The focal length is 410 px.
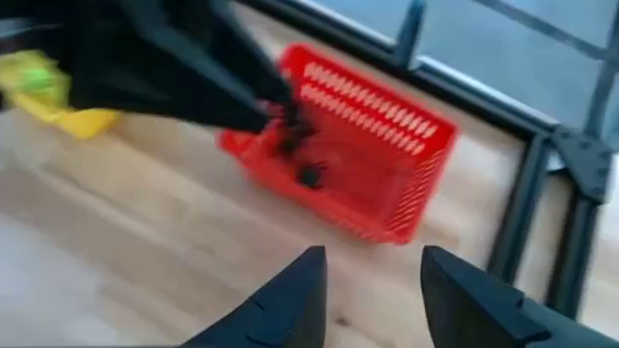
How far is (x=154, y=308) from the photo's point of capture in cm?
29.5

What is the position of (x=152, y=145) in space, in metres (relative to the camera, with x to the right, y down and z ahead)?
(-0.129, -0.023, 0.349)

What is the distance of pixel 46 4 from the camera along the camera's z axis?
15.0 centimetres

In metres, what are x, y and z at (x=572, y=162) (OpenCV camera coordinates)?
(0.238, -0.011, 0.349)

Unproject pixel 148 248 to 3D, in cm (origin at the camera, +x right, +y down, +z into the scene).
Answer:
(-12.0, 5.6, 31.3)

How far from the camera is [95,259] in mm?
307

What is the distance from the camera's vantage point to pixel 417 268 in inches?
12.63

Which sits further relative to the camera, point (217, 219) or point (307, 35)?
point (307, 35)

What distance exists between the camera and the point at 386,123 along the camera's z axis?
1.138 feet

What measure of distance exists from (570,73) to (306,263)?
1853 mm

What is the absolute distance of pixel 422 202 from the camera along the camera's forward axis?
11.25 inches

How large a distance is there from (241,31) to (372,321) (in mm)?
220

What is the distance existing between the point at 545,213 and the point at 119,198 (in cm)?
35.6

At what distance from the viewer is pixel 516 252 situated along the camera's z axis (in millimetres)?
315

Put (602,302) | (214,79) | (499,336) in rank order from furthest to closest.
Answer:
(602,302) > (214,79) > (499,336)

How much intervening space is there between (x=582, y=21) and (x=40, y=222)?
207.0cm

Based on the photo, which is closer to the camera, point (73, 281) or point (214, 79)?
point (214, 79)

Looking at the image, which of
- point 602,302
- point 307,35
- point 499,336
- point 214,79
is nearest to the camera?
point 499,336

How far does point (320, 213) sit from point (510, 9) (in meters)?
1.749

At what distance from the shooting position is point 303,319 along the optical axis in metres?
0.069

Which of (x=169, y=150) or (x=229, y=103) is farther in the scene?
(x=169, y=150)

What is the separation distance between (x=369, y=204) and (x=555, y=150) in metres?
0.183

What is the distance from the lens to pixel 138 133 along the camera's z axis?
1.158 ft
